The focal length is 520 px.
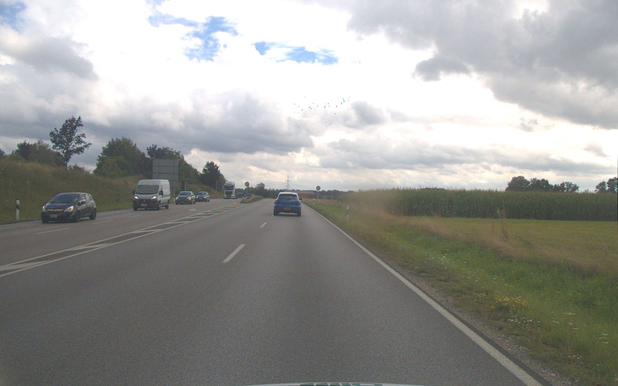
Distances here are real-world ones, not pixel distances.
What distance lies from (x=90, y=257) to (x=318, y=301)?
7.20m

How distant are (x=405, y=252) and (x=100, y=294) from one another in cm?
868

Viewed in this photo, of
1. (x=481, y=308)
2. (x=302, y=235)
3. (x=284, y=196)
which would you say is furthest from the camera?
(x=284, y=196)

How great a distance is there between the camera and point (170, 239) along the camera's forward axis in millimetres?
17003

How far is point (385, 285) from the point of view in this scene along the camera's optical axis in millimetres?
8978

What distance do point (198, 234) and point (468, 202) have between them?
101 ft

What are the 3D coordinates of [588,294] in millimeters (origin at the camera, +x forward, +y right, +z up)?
(9068, 4797, -1748)

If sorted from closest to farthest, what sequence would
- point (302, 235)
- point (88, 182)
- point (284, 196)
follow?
1. point (302, 235)
2. point (284, 196)
3. point (88, 182)

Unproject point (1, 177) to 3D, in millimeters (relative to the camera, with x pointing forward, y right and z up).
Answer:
(36619, -22048, 809)

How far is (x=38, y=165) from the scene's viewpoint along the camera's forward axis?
46244 millimetres

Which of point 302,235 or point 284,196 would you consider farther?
point 284,196

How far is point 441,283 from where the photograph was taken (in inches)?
366

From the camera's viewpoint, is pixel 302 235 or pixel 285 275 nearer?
pixel 285 275

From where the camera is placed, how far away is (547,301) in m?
8.51

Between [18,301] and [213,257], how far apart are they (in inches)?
204

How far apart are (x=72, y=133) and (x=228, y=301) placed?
153 feet

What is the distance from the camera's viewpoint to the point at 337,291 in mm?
8296

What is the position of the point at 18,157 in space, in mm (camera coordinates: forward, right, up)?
(49847, -28369, 2955)

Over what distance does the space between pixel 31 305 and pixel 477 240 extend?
1300 cm

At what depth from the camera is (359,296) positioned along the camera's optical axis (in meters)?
8.00

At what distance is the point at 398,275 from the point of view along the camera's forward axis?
10.1 m

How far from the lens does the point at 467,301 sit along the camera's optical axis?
7.79 meters

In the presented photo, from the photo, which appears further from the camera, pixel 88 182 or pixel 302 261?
pixel 88 182
